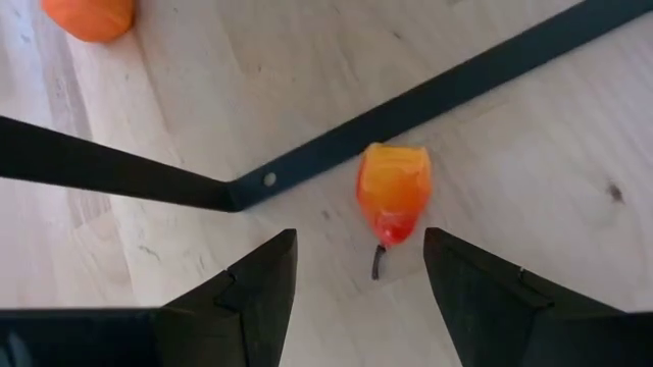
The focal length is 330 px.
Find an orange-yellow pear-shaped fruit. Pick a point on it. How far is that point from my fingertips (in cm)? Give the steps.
Where the fingertips would meet: pixel (360, 241), depth ~ 10.9 cm
Orange-yellow pear-shaped fruit: pixel (393, 188), depth ~ 10.6 cm
Ahead = object depth - fingertip depth = 10.6 - 10.9 = -0.3 cm
Right of the fingertips ~ 1.1 cm
Down from the fingertips ~ -1.8 cm
Straight-line distance = sqrt(ahead**2 + right**2 + down**2) = sqrt((-0.3)**2 + 1.1**2 + (-1.8)**2) = 2.1 cm
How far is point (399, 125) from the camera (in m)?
0.133
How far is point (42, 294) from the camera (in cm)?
17.7
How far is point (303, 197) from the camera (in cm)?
14.0
